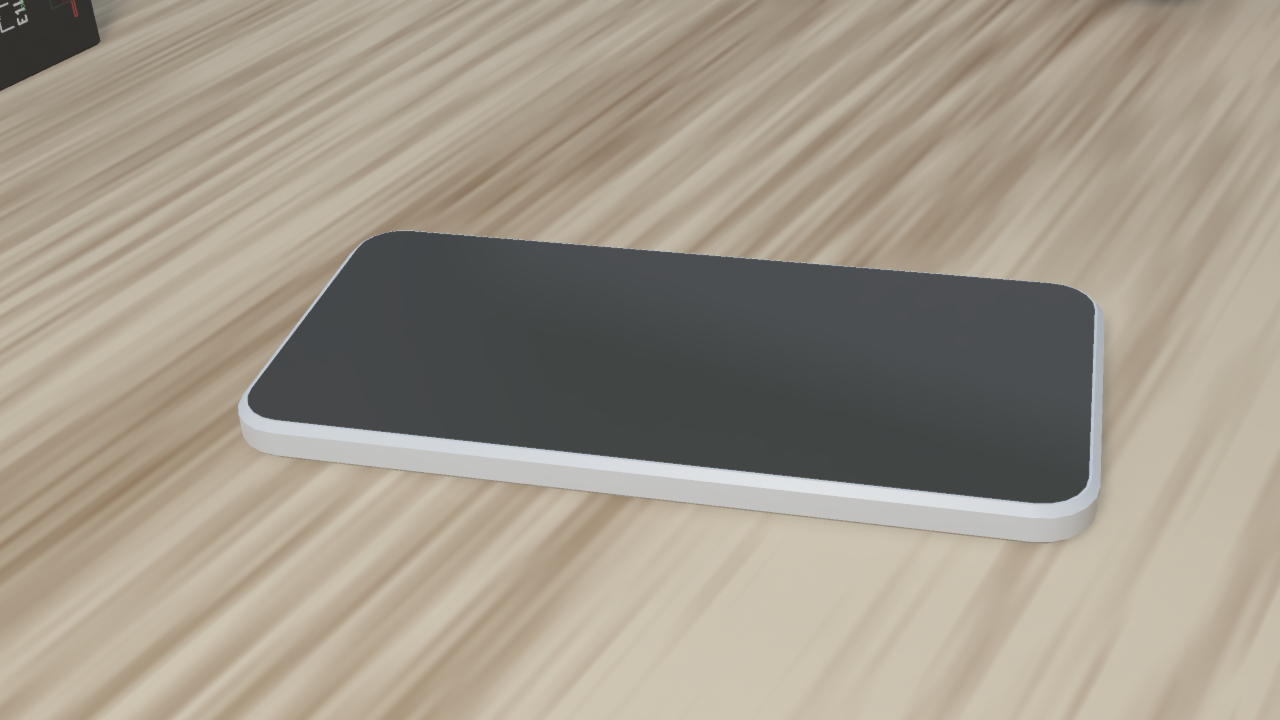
<question>For the phone seen at 701,382 and point 1274,609, which is farther from the camera?</question>
<answer>Looking at the phone seen at 701,382 and point 1274,609, the one further back is the phone seen at 701,382.</answer>
<question>I need to know: is point 729,466 nearer the camera than point 1176,197 is?</question>
<answer>yes</answer>
<question>For the log: distance between the phone seen at 701,382 and point 820,443 (centimetres)? Round it.</question>
<answer>The distance from the phone seen at 701,382 to point 820,443 is 3 cm.</answer>
<question>depth of point 871,417
(in centimetres) Round it.</question>
<answer>From the lens, point 871,417 is about 30 cm away.</answer>
<question>Estimate how far point 1274,609 lies from point 729,466 in the physical scene. (in centimetres) Round it.</question>
<answer>The estimated distance from point 1274,609 to point 729,466 is 9 cm.</answer>
<question>Depth of point 820,443 from the viewer (centimetres)? Round it.</question>
<answer>Point 820,443 appears at a camera distance of 29 cm.</answer>
